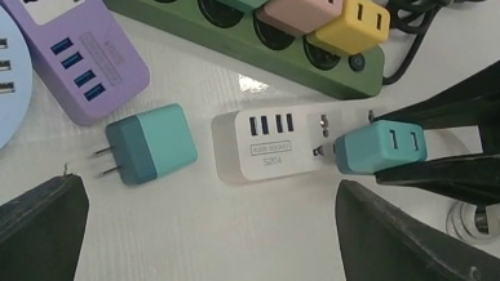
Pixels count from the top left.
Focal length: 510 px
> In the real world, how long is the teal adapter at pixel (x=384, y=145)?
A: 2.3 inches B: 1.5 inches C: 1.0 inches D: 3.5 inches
A
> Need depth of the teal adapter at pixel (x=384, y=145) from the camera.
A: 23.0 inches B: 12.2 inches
B
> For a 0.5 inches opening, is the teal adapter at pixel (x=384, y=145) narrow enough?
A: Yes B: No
B
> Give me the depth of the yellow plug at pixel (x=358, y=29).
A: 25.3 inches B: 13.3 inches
B
